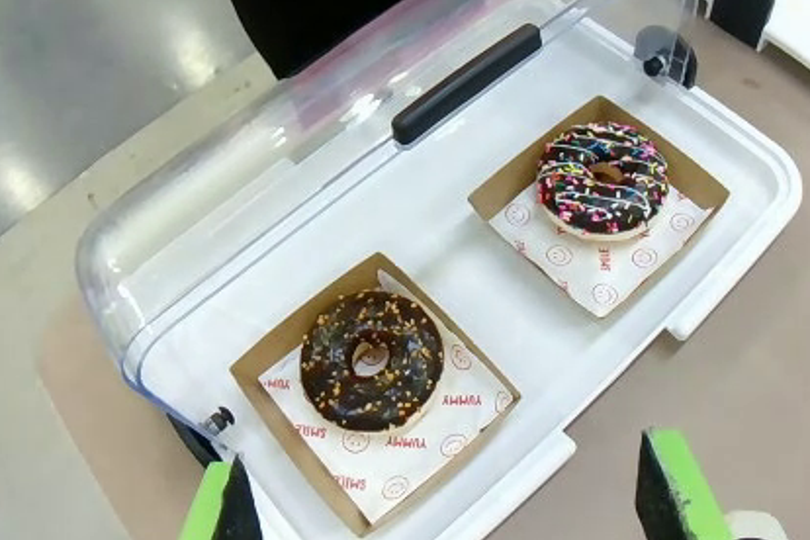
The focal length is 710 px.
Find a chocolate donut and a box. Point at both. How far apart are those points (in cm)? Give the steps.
Chocolate donut: at (376, 402), depth ≈ 42.6 cm
Box: at (280, 341), depth ≈ 46.2 cm
Difference across the image ≈ 7.4 cm
Depth difference = 46.2 − 42.6 = 3.6 cm
Straight-line distance = √(difference across the image² + depth difference²) = √(7.4² + 3.6²) = 8.2 cm
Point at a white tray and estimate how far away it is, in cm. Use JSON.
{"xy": [402, 206], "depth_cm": 52.6}
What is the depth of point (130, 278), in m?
0.314
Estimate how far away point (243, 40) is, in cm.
196.0
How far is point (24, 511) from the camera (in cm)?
130.1
